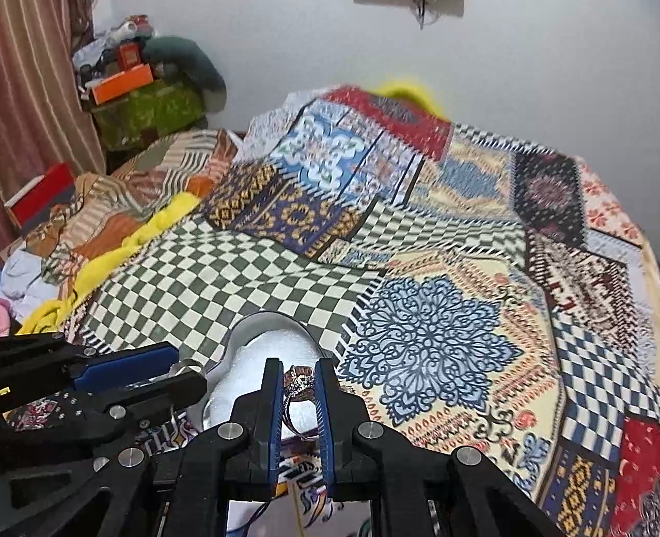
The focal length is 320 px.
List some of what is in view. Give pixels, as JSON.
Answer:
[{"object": "ornate ring", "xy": [300, 379]}]

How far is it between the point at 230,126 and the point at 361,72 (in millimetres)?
794

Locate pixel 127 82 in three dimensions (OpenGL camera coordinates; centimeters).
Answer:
(-83.7, 83.1, -100.0)

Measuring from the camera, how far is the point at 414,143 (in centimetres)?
53.7

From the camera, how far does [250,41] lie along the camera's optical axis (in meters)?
1.168

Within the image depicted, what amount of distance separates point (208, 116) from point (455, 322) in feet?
5.788

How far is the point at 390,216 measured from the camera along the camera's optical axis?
0.417m

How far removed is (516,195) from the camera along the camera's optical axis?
0.494m

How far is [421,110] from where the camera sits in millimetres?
644

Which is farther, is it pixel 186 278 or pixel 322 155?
pixel 322 155

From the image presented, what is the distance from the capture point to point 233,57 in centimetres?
124.8

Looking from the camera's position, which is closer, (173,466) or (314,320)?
(173,466)

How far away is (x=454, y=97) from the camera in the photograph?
1.066 metres

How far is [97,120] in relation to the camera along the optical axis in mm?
1184

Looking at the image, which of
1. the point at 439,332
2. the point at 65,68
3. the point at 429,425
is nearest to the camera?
the point at 429,425

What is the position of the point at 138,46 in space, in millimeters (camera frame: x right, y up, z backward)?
(-786, 997, -950)

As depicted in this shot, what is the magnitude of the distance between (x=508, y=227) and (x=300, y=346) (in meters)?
0.304

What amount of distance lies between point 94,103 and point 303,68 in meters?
1.009
